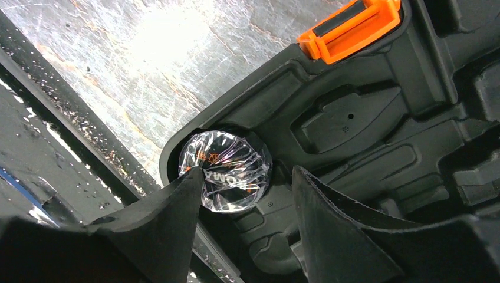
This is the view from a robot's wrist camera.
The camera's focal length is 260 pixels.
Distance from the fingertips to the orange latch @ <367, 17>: ten centimetres.
